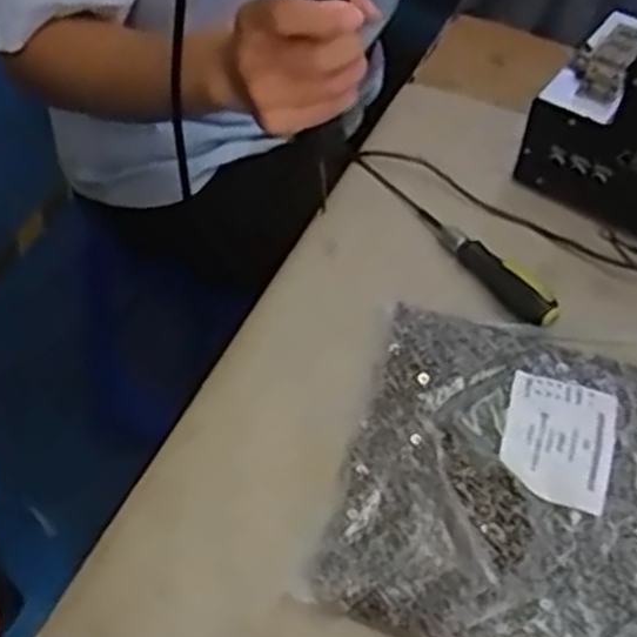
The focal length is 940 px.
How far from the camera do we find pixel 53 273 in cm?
111.7

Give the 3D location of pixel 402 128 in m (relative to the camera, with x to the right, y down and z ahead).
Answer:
(0.064, -0.149, 0.748)

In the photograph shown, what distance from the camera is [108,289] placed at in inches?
41.95

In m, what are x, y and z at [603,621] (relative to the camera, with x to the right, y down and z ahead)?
(0.143, 0.153, 0.482)

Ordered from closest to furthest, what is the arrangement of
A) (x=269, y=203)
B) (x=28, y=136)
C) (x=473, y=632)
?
(x=473, y=632) < (x=269, y=203) < (x=28, y=136)

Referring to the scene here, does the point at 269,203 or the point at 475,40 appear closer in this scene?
the point at 475,40

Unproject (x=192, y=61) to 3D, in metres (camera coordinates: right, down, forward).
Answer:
(-0.087, -0.174, 0.635)

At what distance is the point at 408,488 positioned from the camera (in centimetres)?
52.4

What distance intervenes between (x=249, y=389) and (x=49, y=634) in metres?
0.18

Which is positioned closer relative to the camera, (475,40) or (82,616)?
(82,616)

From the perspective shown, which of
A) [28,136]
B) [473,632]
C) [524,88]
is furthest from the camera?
[28,136]

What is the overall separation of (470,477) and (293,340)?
0.15 meters

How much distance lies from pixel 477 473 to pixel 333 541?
8.7cm

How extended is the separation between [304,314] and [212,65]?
179 millimetres

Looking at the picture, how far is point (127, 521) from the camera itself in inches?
20.98

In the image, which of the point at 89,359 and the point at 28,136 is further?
the point at 28,136

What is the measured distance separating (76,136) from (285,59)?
43.0 cm

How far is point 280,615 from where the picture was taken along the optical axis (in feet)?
1.62

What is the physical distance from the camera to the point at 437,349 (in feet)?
1.89

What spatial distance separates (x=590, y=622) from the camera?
482 mm

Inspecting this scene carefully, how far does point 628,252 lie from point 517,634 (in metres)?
0.28

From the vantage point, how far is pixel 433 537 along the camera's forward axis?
0.50 metres

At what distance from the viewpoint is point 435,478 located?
52.3cm
